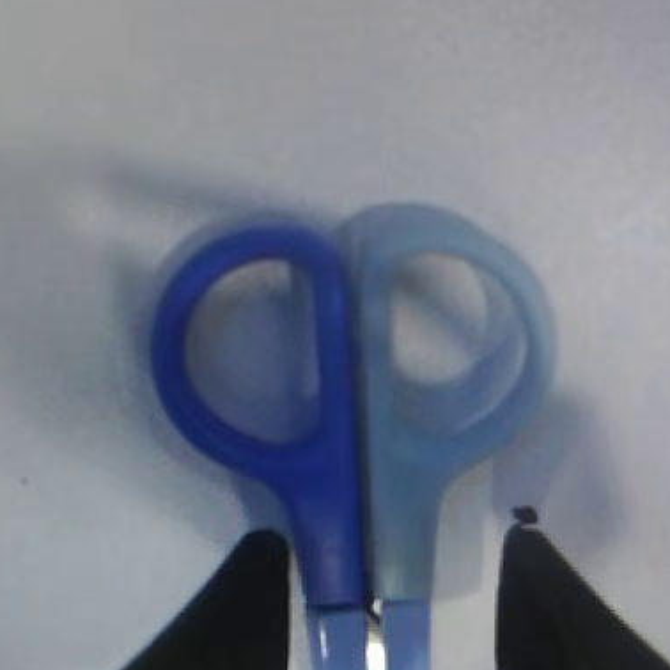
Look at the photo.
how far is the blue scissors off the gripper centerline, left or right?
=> Left: 5 millimetres
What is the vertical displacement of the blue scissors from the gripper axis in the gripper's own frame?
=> Up: 14 millimetres
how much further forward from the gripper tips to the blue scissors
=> About 5 millimetres
